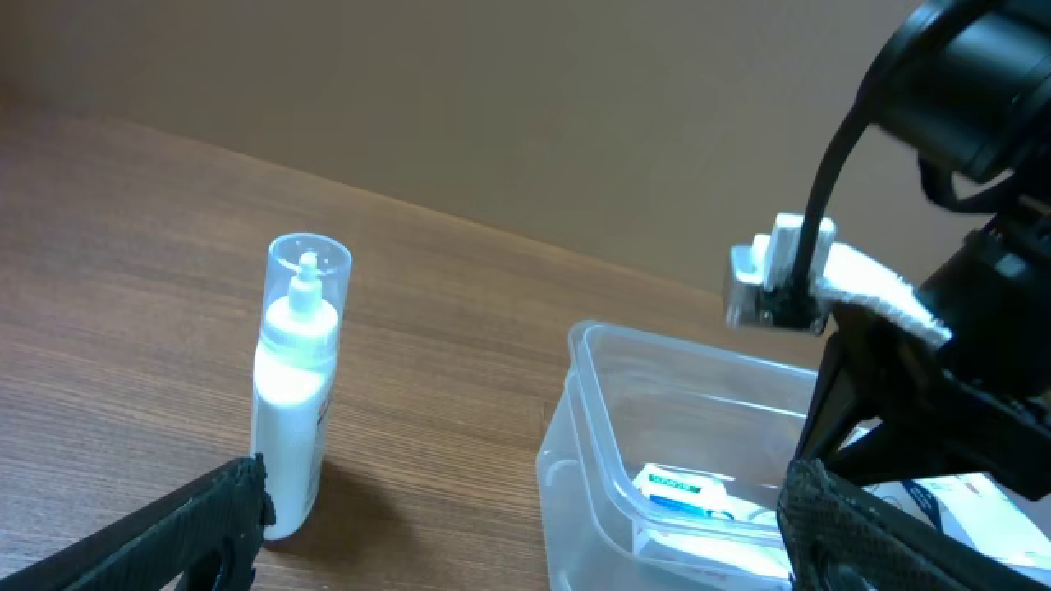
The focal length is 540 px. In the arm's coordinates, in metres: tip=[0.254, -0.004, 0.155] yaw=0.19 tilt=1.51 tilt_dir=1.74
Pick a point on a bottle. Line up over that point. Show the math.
Bottle: at (296, 393)
Where the gripper would land: below the image
Gap right in the image ≈ -0.064 m
Gap up in the image ≈ 0.088 m
Image right, in the arm's axes = (cos(yaw), sin(yaw)) = (cos(0.19), sin(0.19)) = (0.982, 0.189)
Image up, in the arm's axes = (-sin(yaw), cos(yaw)) = (-0.189, 0.982)
Move = gap right × image right + gap up × image up = -0.064 × (0.982, 0.189) + 0.088 × (-0.189, 0.982) = (-0.079, 0.074) m
New position = tip + move = (0.254, -0.004) + (-0.079, 0.074) = (0.175, 0.070) m
Length of the move = √((-0.079)² + 0.074²) = 0.108 m
Lined up before moving (within 0.02 m)? 0.108 ≥ 0.02, so no
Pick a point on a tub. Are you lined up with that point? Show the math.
Tub: at (659, 445)
Where the gripper would land: below the image
Gap right in the image ≈ 0.143 m
Gap up in the image ≈ 0.192 m
Image right, in the arm's axes = (cos(yaw), sin(yaw)) = (cos(0.19), sin(0.19)) = (0.982, 0.189)
Image up, in the arm's axes = (-sin(yaw), cos(yaw)) = (-0.189, 0.982)
Move = gap right × image right + gap up × image up = 0.143 × (0.982, 0.189) + 0.192 × (-0.189, 0.982) = (0.104, 0.216) m
New position = tip + move = (0.254, -0.004) + (0.104, 0.216) = (0.358, 0.212) m
Length of the move = √(0.104² + 0.216²) = 0.240 m
Lined up (within 0.02 m)? 0.240 ≥ 0.02, so no
